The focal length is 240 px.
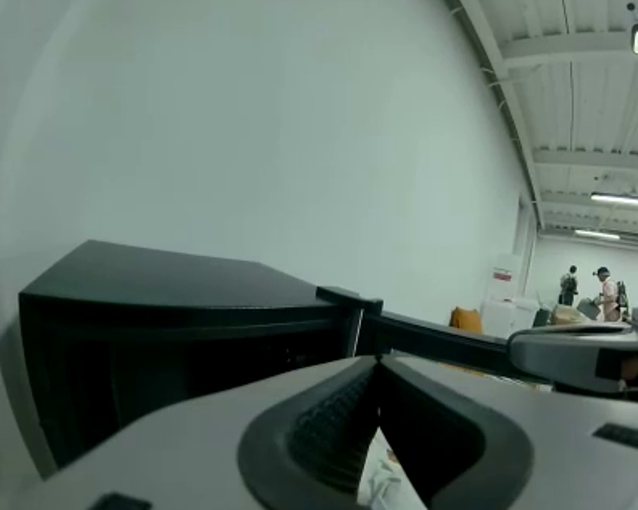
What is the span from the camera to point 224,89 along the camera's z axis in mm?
488

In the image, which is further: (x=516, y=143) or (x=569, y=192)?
(x=569, y=192)

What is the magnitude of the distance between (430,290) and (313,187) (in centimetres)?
94.4

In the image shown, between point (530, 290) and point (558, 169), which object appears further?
point (530, 290)

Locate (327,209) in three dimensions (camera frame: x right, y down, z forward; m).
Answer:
(0.025, -0.138, 0.738)

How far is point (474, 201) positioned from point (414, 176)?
847 millimetres

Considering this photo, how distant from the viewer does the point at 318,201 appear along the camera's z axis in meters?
0.71

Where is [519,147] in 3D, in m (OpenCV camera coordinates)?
(2.489, -1.382, 2.252)

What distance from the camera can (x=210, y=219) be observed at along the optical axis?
54.5cm

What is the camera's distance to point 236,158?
547mm

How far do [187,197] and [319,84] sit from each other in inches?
18.86

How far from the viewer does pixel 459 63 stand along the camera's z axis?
1.10 meters

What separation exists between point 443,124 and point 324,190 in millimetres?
883

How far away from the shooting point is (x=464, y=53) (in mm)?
1132

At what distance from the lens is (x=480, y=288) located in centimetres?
190.4

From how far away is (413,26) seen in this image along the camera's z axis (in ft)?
2.61

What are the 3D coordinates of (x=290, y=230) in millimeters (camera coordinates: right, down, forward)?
(-78, -66, 678)

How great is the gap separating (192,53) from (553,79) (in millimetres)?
2622

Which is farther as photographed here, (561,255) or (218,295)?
(561,255)

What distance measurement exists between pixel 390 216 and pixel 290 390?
36.23 inches

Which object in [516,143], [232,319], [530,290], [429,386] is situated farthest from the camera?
[530,290]

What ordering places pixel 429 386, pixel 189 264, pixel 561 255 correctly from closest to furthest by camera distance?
pixel 429 386 → pixel 189 264 → pixel 561 255

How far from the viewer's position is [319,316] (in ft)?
1.05
